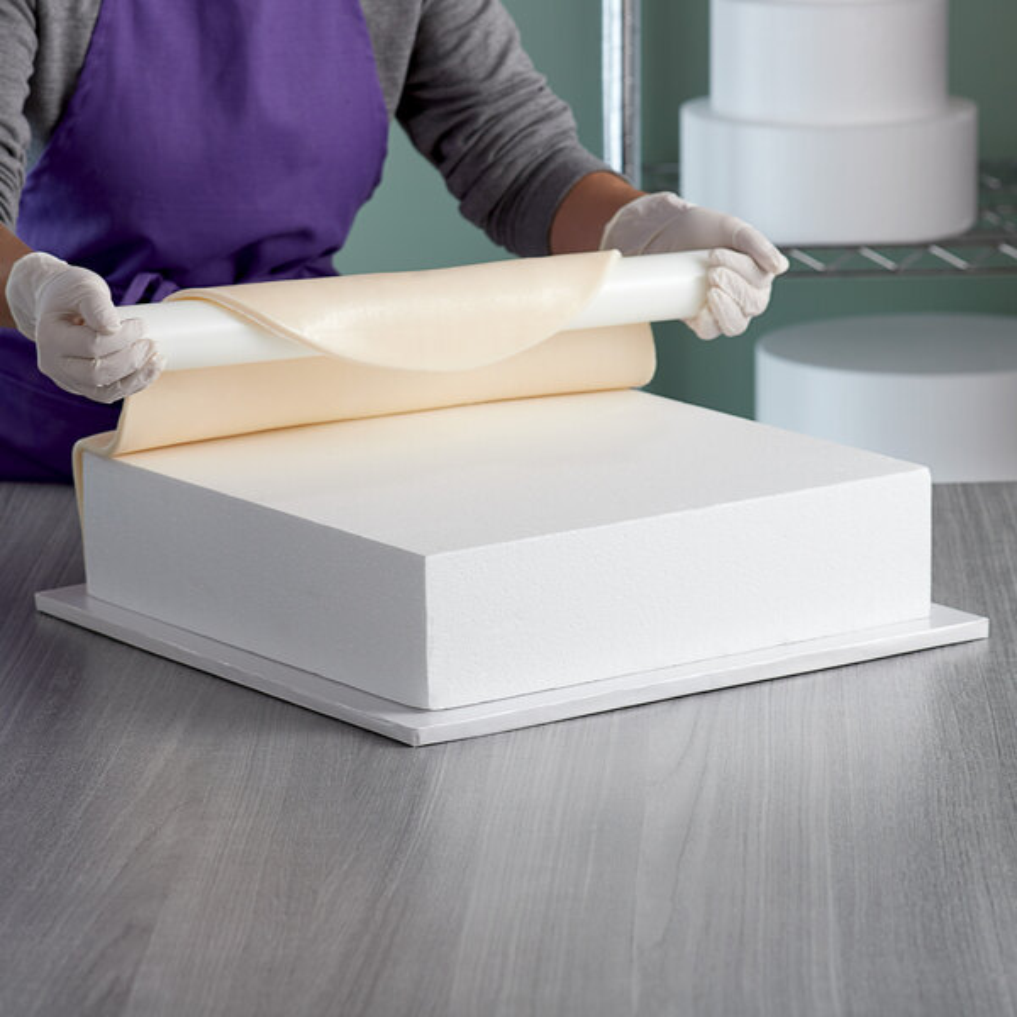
The white latex glove located at x=726, y=260: how wide? I need it in m.
Answer: About 0.09 meters.
